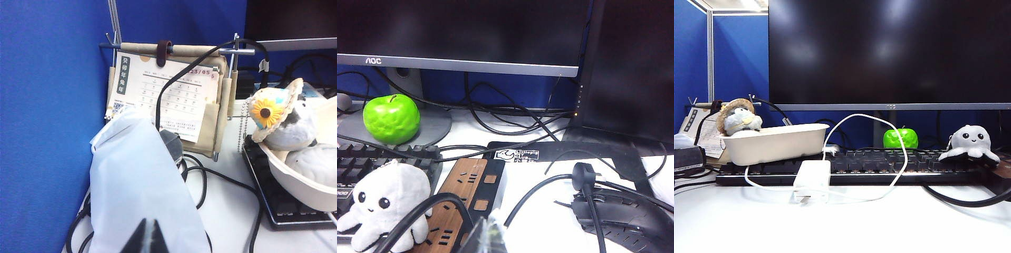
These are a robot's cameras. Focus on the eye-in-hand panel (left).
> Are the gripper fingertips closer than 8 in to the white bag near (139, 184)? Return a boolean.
true
